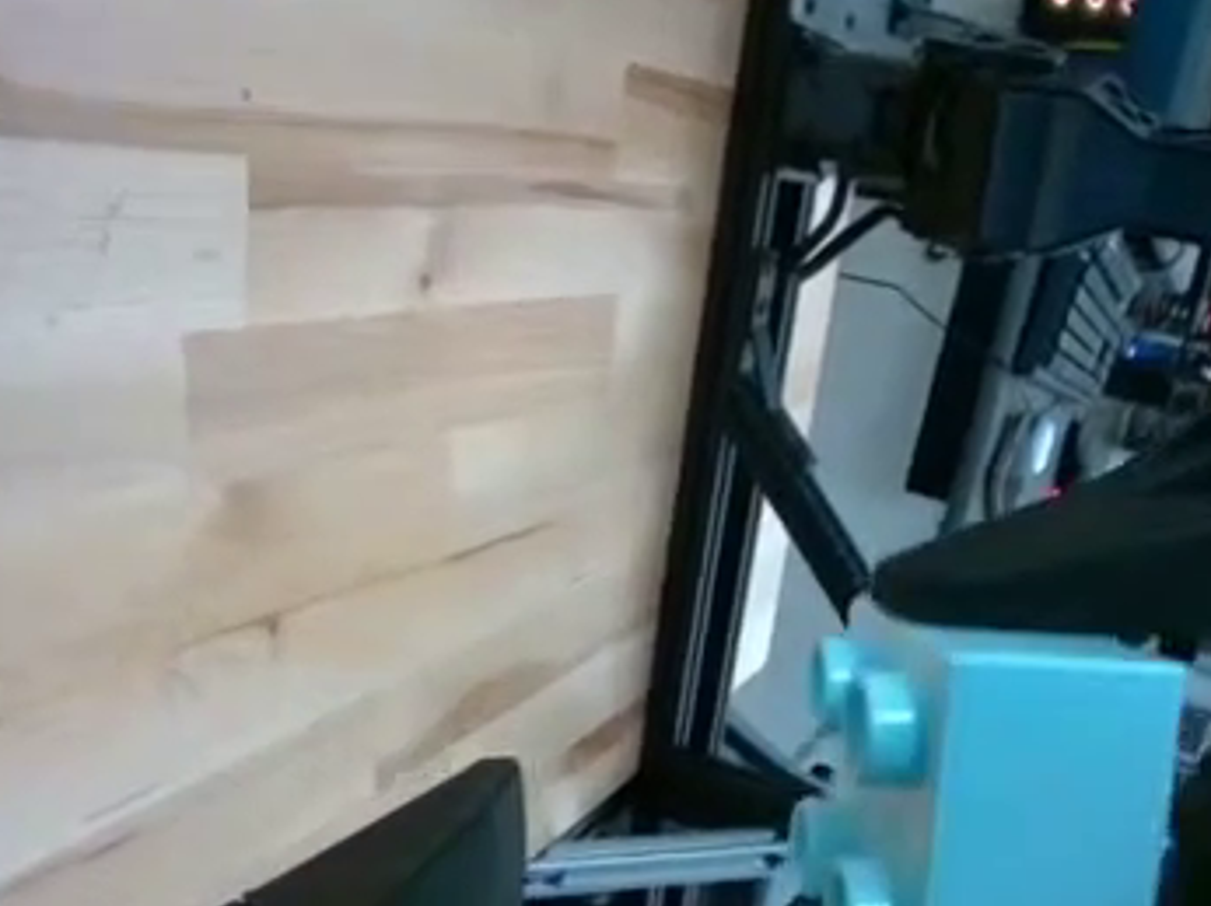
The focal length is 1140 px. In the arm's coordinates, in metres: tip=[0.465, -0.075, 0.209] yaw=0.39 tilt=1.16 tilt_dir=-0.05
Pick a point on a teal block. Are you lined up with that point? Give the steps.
Teal block: at (999, 834)
Spot straight below the gripper: left of the picture
Offset right in the picture ≈ -0.010 m, after correcting for the viewing angle (in raw pixels, the point is right of the landing spot)
Offset up in the picture ≈ 0.016 m
Picture right, in the arm's axes = (cos(yaw), sin(yaw)) = (cos(0.39), sin(0.39)) = (0.925, 0.380)
Picture up, in the arm's axes = (-sin(yaw), cos(yaw)) = (-0.380, 0.925)
Move = offset right × picture right + offset up × picture up = -0.010 × (0.925, 0.380) + 0.016 × (-0.380, 0.925) = (-0.015, 0.011) m
Target = tip + move = (0.465, -0.075) + (-0.015, 0.011) = (0.450, -0.064) m
Distance to move = √((-0.015)² + 0.011²) = 0.019 m
Lined up (within 0.02 m)? 0.019 < 0.02, so yes
